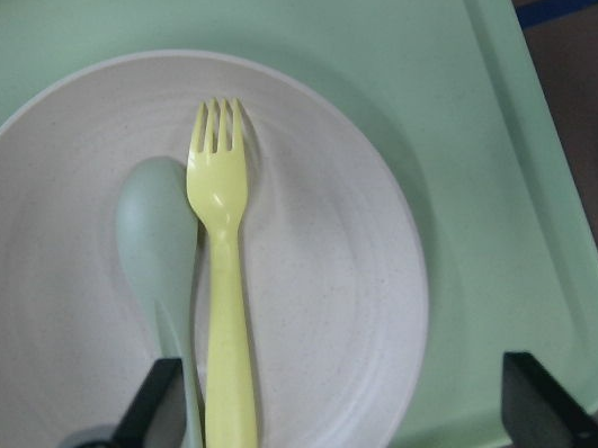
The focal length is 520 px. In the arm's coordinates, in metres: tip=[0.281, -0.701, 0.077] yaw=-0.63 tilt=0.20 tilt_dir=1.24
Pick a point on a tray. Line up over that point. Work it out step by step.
Tray: pixel (377, 6)
Where the gripper would land: (339, 323)
Error right in the picture ≈ 0.020 m
Error up in the picture ≈ 0.140 m
Picture right, in the arm's axes = (cos(yaw), sin(yaw)) = (cos(-0.63), sin(-0.63)) = (0.808, -0.589)
Picture up, in the arm's axes = (-sin(yaw), cos(yaw)) = (0.589, 0.808)
Move = error right × picture right + error up × picture up = 0.020 × (0.808, -0.589) + 0.140 × (0.589, 0.808) = (0.099, 0.101) m
New position = tip + move = (0.281, -0.701) + (0.099, 0.101) = (0.380, -0.600) m
Length of the move = √(0.099² + 0.101²) = 0.141 m
Lined up to begin with (within 0.02 m)? 0.141 ≥ 0.02, so no
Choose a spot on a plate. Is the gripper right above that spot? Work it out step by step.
Plate: pixel (48, 349)
Where the gripper would land: (339, 323)
Error right in the picture ≈ -0.133 m
Error up in the picture ≈ -0.010 m
Picture right, in the arm's axes = (cos(yaw), sin(yaw)) = (cos(-0.63), sin(-0.63)) = (0.808, -0.589)
Picture up, in the arm's axes = (-sin(yaw), cos(yaw)) = (0.589, 0.808)
Move = error right × picture right + error up × picture up = -0.133 × (0.808, -0.589) + (-0.010) × (0.589, 0.808) = (-0.113, 0.070) m
New position = tip + move = (0.281, -0.701) + (-0.113, 0.070) = (0.168, -0.631) m
Length of the move = √((-0.113)² + 0.070²) = 0.133 m
Lined up (within 0.02 m)? 0.133 ≥ 0.02, so no
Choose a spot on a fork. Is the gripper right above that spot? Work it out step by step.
Fork: pixel (216, 182)
Where the gripper would land: (339, 323)
Error right in the picture ≈ -0.050 m
Error up in the picture ≈ 0.061 m
Picture right, in the arm's axes = (cos(yaw), sin(yaw)) = (cos(-0.63), sin(-0.63)) = (0.808, -0.589)
Picture up, in the arm's axes = (-sin(yaw), cos(yaw)) = (0.589, 0.808)
Move = error right × picture right + error up × picture up = -0.050 × (0.808, -0.589) + 0.061 × (0.589, 0.808) = (-0.004, 0.079) m
New position = tip + move = (0.281, -0.701) + (-0.004, 0.079) = (0.277, -0.622) m
Length of the move = √((-0.004)² + 0.079²) = 0.079 m
Lined up (within 0.02 m)? 0.079 ≥ 0.02, so no
